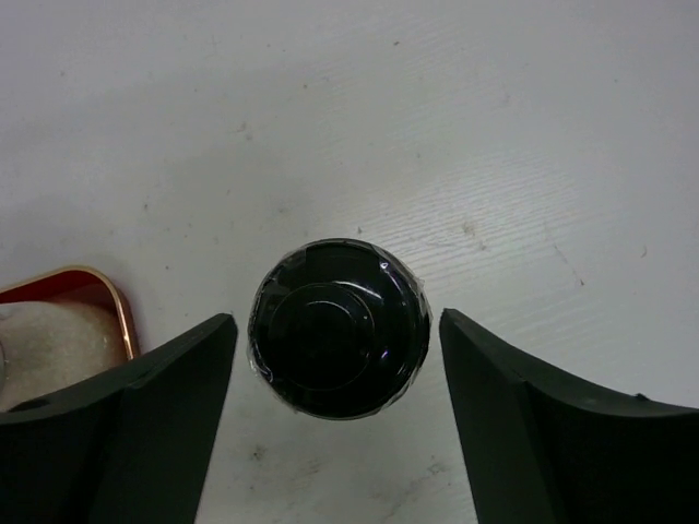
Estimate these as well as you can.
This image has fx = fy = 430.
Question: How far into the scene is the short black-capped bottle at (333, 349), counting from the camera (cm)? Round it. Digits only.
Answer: 10

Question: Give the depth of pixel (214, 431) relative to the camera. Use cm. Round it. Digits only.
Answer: 13

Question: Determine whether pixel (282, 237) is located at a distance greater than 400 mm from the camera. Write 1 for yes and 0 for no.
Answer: 0

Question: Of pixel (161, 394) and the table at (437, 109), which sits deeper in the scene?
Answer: table at (437, 109)

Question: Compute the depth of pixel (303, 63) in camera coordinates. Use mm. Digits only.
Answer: 264

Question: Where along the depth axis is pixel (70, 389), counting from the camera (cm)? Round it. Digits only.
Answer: 9

